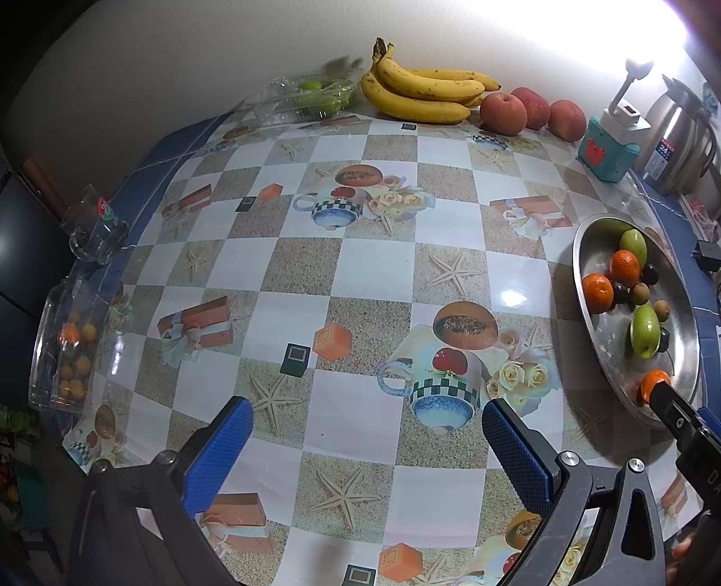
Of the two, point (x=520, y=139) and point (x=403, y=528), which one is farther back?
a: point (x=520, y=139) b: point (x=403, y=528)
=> a
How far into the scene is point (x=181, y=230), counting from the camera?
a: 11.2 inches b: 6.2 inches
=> a
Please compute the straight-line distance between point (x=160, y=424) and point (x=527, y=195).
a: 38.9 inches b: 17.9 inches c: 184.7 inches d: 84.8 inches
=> b
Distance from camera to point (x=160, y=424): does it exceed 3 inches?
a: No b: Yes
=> b
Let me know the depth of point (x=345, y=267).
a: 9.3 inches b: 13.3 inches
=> a
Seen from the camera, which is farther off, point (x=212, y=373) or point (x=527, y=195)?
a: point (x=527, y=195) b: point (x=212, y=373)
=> a
